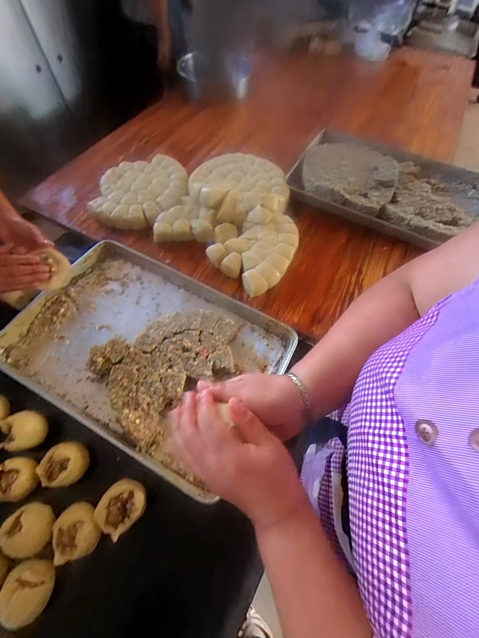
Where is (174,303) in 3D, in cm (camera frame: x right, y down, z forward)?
(-17.7, -4.2, 74.3)

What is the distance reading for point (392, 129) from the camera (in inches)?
45.73

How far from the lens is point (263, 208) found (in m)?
0.770

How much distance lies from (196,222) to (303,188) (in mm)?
368

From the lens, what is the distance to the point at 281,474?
26.5 cm

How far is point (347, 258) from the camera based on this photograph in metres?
0.793

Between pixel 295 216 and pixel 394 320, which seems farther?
pixel 295 216

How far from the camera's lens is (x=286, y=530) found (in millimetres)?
244

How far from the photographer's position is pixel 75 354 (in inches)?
26.00

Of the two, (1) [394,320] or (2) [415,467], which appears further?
(1) [394,320]

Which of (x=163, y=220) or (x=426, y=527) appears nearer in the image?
(x=426, y=527)

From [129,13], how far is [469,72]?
2084 millimetres

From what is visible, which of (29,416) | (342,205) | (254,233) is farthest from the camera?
(342,205)

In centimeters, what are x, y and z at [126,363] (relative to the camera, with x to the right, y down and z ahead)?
(-24.9, 9.7, 60.5)

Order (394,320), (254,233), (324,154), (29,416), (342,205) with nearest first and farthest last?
(394,320), (29,416), (254,233), (342,205), (324,154)

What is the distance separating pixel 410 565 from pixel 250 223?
747 mm

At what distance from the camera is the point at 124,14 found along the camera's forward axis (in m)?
1.526

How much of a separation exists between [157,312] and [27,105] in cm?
224.1

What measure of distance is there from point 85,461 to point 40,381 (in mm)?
223

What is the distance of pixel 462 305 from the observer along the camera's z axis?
0.215 meters

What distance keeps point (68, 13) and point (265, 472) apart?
7.513 ft

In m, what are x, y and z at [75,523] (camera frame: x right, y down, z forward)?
(-0.279, 0.348, 0.467)

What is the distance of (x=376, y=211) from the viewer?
2.723ft
